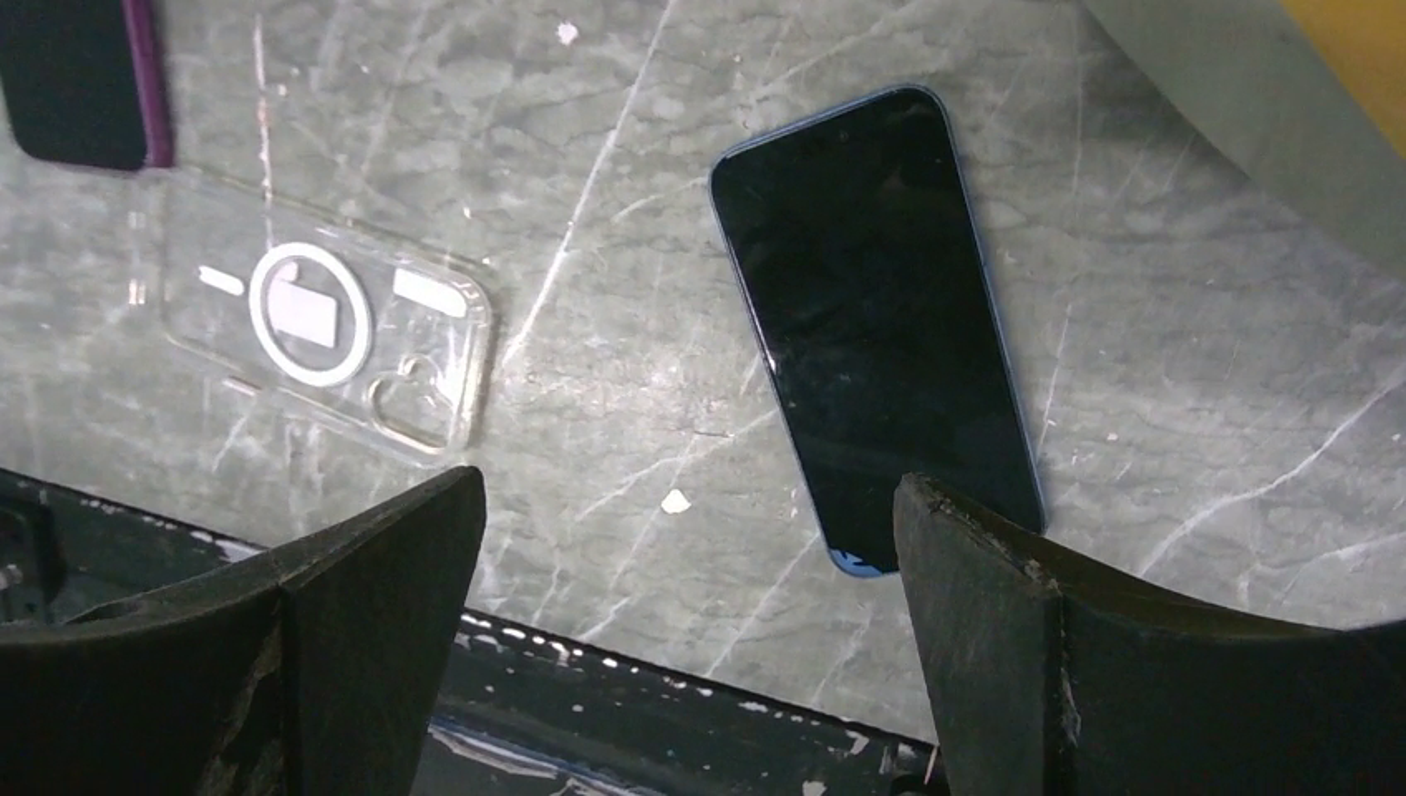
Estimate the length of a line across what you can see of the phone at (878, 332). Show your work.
Real span ≈ 7.2 cm
Edge pixels: (764, 363), (993, 302)
Span in the image = √((993 − 764)² + (363 − 302)²) = 237 px
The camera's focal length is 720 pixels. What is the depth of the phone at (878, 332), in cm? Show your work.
Distance = focal length × real span / span in the image = 720 × 7.2 / 237 = 21.9 cm
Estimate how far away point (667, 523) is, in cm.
26.6
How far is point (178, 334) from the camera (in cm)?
29.9
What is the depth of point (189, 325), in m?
0.296
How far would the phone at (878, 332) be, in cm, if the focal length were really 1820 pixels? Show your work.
Distance = focal length × real span / span in the image = 1820 × 7.2 / 237 = 55.3 cm
